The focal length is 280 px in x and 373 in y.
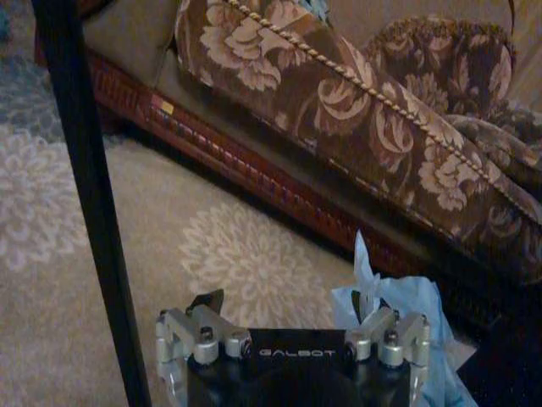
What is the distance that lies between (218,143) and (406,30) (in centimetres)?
101.2

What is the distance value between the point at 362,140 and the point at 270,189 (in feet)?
0.92

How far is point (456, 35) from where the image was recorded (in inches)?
51.15

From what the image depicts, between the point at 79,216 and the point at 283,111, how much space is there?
469mm

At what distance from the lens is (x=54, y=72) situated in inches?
6.69

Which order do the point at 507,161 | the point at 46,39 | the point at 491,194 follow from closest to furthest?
1. the point at 46,39
2. the point at 491,194
3. the point at 507,161

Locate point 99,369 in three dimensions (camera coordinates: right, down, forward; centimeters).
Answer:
(-26.2, 18.1, 40.8)

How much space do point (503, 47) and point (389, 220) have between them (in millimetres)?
1072

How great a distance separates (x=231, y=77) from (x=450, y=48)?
3.916 feet

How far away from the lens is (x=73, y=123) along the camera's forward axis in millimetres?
183

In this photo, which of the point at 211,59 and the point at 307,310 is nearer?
the point at 211,59

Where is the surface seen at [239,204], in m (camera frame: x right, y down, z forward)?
(-0.116, -0.006, 0.891)

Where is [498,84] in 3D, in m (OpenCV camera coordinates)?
(1.122, -0.463, 1.376)

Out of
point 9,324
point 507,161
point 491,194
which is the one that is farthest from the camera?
point 507,161

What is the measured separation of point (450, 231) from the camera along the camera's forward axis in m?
0.81

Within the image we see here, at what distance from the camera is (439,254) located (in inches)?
37.15

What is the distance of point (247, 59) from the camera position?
24.30 inches

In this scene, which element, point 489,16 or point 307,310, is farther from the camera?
point 489,16

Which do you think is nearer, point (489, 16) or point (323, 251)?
point (323, 251)

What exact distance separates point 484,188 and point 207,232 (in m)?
0.80

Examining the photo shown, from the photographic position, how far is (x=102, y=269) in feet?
0.77

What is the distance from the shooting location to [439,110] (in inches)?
52.07

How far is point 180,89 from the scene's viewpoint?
28.13 inches
